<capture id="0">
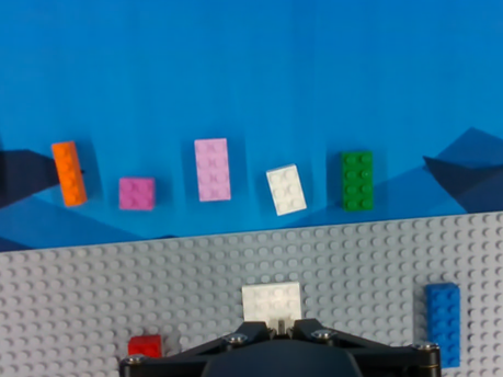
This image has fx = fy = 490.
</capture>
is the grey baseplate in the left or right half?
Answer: Left.
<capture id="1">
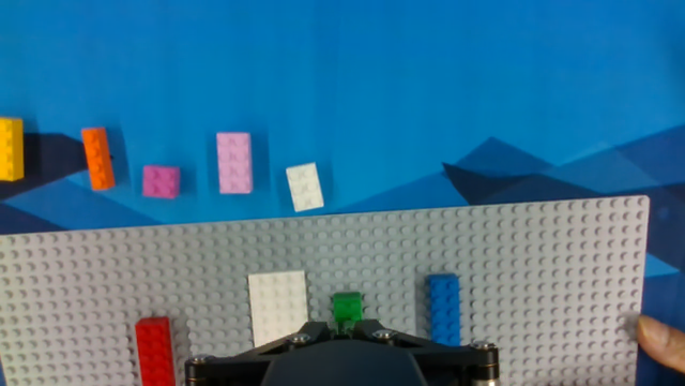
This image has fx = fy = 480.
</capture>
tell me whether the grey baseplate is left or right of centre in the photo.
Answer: Right.
